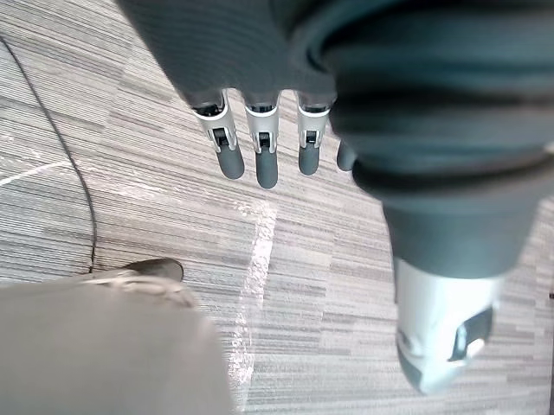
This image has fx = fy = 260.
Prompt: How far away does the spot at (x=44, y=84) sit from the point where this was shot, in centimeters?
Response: Maybe 45.1 cm.

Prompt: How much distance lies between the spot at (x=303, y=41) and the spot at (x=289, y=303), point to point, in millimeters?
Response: Roughly 589 mm.

